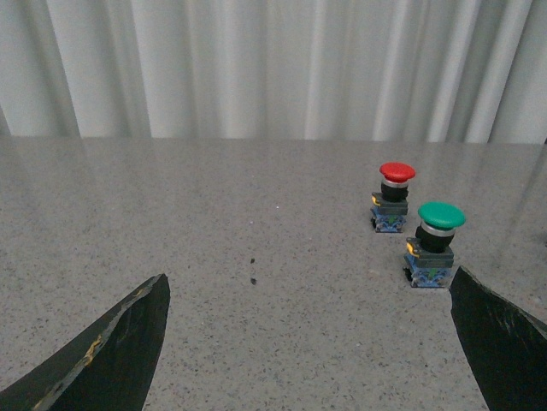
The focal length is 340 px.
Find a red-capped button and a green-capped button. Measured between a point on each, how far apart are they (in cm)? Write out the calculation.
Red-capped button: at (396, 171), depth ~ 37.4 cm
Green-capped button: at (443, 216), depth ~ 29.2 cm
Offset across the image ~ 4.9 cm
Depth offset = 37.4 - 29.2 = 8.2 cm
Straight-line distance = sqrt(offset across the image**2 + depth offset**2) = sqrt(4.9**2 + 8.2**2) = 9.6 cm
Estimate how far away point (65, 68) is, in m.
0.646
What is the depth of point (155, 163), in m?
0.603
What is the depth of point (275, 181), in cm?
52.9
